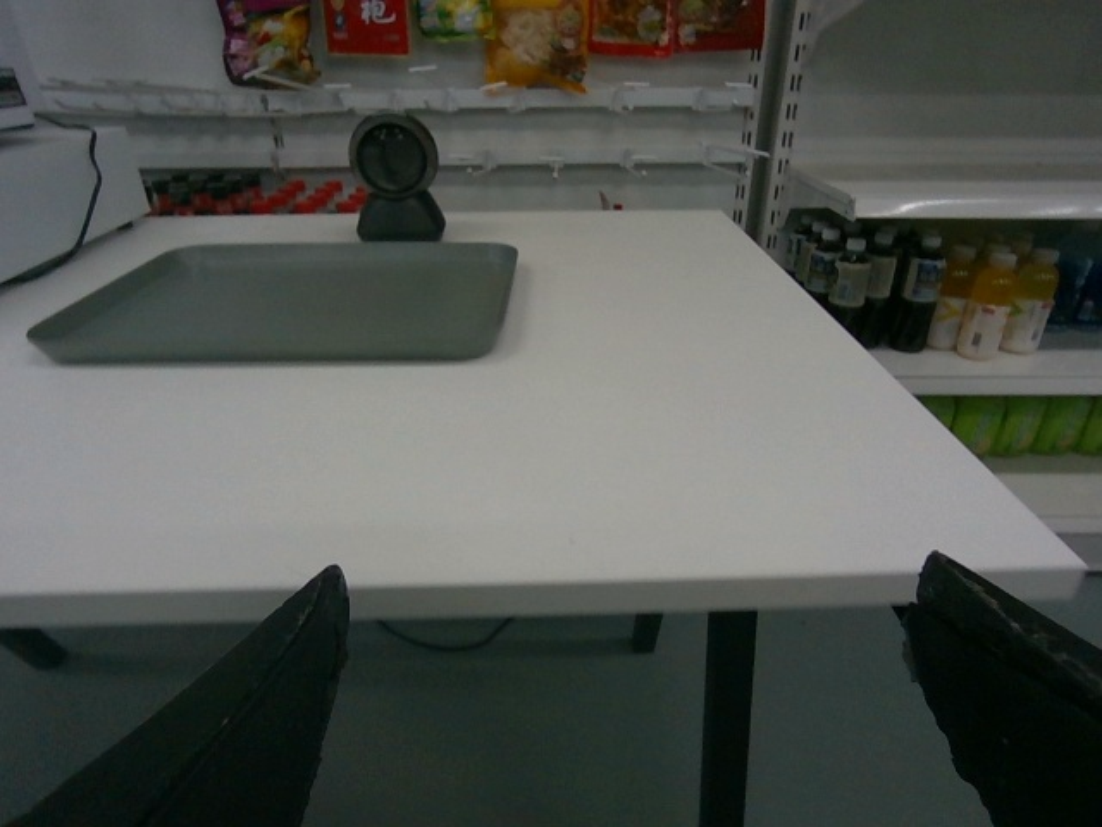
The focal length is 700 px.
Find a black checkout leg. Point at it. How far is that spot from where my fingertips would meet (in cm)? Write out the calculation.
Where the fingertips would meet: at (627, 584), depth ≈ 10.1 cm
Black checkout leg: at (732, 750), depth ≈ 65.8 cm
Forward = object depth − fingertip depth = 65.8 − 10.1 = 55.7 cm
Right of the fingertips ≈ 15.0 cm
Down from the fingertips ≈ 28.5 cm
Straight-line distance = √(forward² + right² + down²) = √(55.7² + 15.0² + 28.5²) = 64.3 cm
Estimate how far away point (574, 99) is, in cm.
128.8
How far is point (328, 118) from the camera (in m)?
1.308
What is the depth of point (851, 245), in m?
1.196
